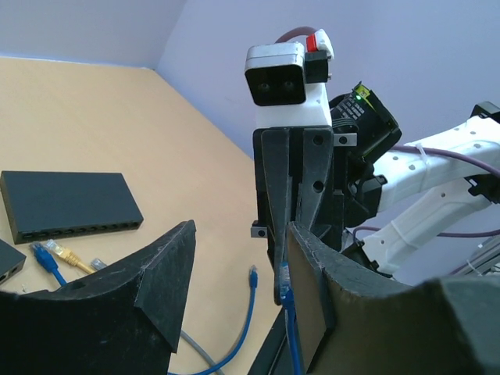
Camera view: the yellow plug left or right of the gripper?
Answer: left
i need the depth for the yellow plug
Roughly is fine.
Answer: 37 cm
